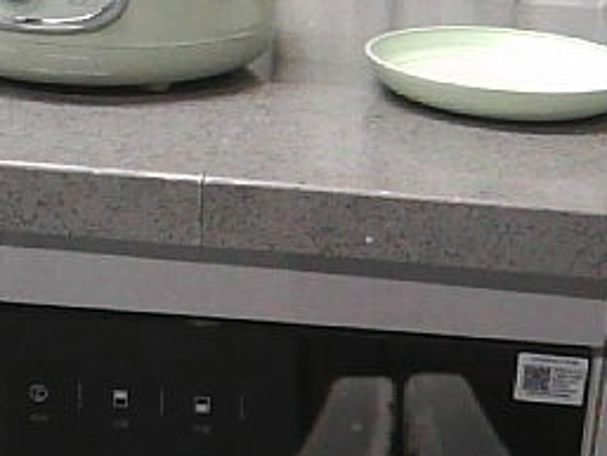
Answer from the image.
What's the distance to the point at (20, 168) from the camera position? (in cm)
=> about 64.5 cm
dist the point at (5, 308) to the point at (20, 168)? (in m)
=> about 0.093 m
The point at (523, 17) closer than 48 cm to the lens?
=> no
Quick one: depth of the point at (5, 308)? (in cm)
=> about 69.3 cm
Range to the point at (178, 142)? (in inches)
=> about 27.2 in
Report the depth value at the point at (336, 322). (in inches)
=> about 26.5 in
